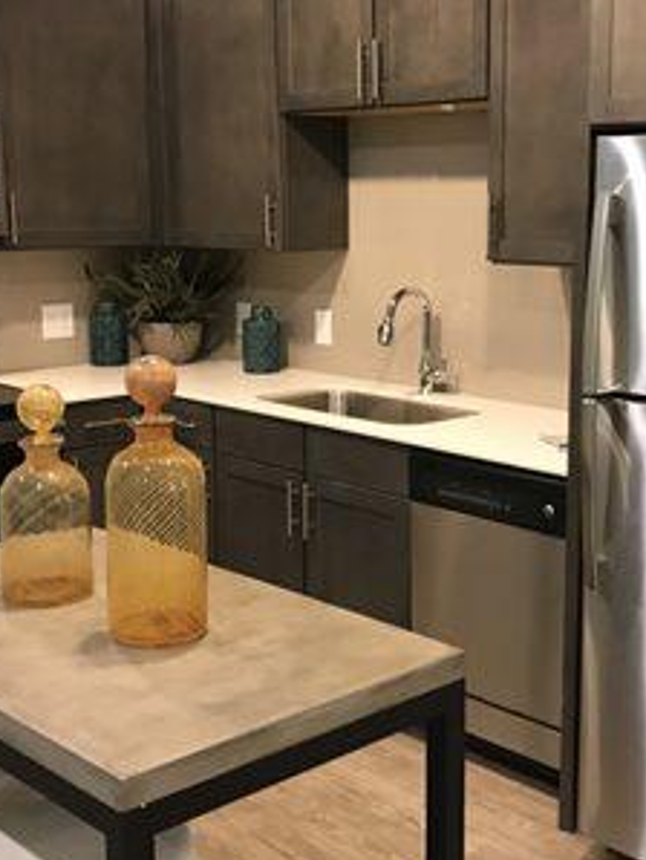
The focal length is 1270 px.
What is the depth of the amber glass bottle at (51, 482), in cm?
215.6
